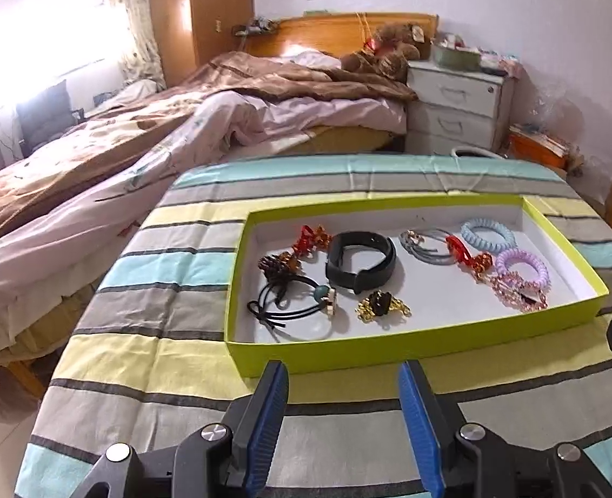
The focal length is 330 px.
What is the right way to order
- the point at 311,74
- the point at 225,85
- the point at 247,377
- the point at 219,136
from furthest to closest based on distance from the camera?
1. the point at 225,85
2. the point at 311,74
3. the point at 219,136
4. the point at 247,377

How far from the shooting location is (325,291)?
8.99 inches

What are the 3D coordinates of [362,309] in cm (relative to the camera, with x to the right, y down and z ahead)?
(3.8, 4.1, 22.2)

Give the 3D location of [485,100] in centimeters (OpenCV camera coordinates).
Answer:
(65.5, -58.7, 104.1)

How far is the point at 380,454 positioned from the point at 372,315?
0.097 m

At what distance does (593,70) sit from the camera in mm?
937

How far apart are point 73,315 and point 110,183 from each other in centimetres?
27.8

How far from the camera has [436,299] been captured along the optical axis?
0.230 metres

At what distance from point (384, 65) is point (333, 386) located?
4.458 feet

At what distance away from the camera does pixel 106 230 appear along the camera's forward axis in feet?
1.893

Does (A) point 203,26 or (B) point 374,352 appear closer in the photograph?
(B) point 374,352

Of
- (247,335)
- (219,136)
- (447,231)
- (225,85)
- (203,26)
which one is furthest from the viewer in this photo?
(203,26)

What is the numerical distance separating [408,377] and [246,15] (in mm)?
2754

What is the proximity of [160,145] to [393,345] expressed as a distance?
28.59 inches

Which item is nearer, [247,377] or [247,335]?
[247,377]

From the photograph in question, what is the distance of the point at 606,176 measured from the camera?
111.3 cm

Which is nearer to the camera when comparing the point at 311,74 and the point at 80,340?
the point at 80,340

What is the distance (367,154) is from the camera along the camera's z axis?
0.457m

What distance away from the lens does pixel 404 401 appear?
9.9 cm

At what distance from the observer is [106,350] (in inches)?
8.33

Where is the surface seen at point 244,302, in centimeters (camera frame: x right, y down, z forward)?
(-4.5, 3.8, 23.5)

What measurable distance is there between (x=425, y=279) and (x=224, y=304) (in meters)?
0.158

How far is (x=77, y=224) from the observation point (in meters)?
0.527
